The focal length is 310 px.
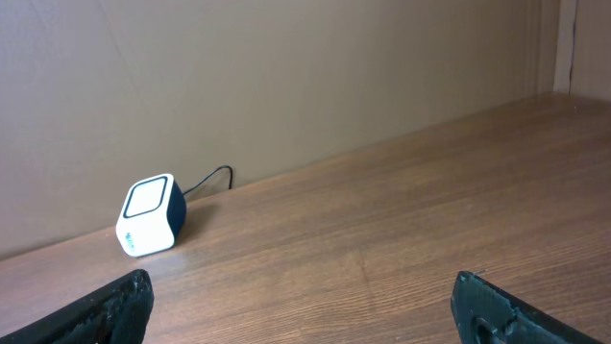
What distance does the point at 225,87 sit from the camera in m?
0.567

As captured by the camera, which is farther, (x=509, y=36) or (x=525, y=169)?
(x=509, y=36)

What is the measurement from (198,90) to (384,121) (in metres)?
0.361

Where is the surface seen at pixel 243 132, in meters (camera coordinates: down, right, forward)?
(-0.078, -0.121, 0.606)

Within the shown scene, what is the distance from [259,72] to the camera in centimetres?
56.1

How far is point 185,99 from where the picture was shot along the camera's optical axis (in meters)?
0.570

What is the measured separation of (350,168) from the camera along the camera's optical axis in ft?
1.881

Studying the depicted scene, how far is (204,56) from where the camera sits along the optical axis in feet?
1.772

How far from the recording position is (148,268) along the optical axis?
1.549 feet

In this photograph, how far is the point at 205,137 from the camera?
0.604 metres

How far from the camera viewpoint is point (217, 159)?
0.625 metres

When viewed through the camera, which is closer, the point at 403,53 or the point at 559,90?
the point at 403,53

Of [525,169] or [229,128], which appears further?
[229,128]

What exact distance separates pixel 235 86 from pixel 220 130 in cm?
8.9

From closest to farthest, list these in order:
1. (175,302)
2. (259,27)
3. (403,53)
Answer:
1. (175,302)
2. (259,27)
3. (403,53)

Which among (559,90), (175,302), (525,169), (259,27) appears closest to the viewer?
(175,302)

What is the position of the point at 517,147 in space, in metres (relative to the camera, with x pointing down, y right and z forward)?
(-0.037, 0.324, 0.476)

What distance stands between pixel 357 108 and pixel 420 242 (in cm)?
32.3

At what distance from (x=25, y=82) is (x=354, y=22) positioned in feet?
1.907

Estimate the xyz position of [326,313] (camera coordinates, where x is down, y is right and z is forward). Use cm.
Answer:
(14.0, 2.0, 30.8)

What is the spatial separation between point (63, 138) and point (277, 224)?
1.478 ft

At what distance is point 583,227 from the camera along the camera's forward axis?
1.028 feet

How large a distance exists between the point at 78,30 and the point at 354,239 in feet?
1.816
